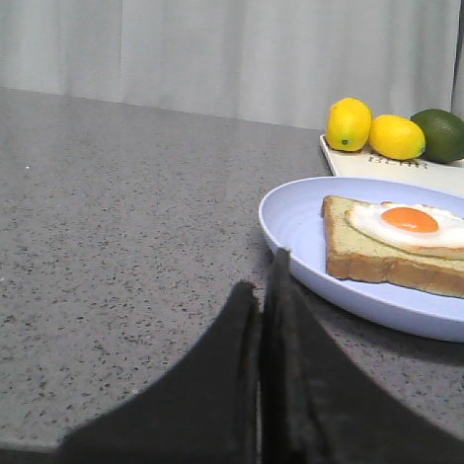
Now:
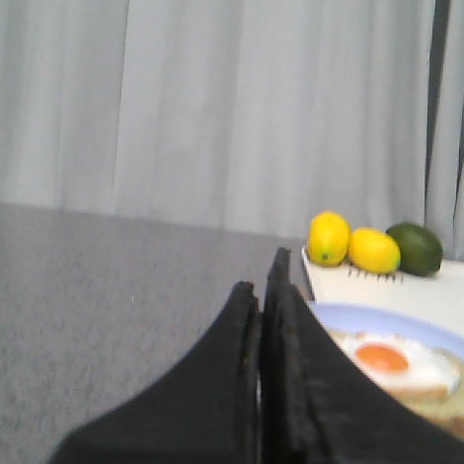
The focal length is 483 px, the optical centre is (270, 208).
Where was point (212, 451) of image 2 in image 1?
on the gripper
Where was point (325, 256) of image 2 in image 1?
[345, 141]
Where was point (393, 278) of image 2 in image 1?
[416, 165]
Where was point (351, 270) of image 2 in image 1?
[373, 157]
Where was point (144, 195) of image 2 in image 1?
[153, 82]
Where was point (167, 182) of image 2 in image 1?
[176, 66]
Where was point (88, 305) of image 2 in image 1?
[99, 176]
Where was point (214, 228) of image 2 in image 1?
[228, 118]
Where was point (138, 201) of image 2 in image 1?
[147, 88]
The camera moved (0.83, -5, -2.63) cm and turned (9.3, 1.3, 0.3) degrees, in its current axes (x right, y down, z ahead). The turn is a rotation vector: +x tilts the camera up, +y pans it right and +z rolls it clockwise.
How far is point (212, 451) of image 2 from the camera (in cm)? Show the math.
Match in image 1: it moves with the camera, so can't triangulate
Depth ≈ 5.4 cm
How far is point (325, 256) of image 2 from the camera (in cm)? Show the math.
Match in image 1: (345, 141)
Lens distortion: small
Without the rotation = (345, 141) rotated by (-9.3, -1.3, -0.3) degrees = (333, 220)
Parallax in y = 220 − 256 = -36 px
Pixels from centre = 220 − 208 = 12 px
Depth = (focal length × move down − pixels from centre × move ahead) ÷ parallax = (483 × (-5) − 12 × (-2.63)) ÷ (-36) = (-2415 − (-31.56)) ÷ (-36) = -2383.44 ÷ (-36) = 66.2 cm
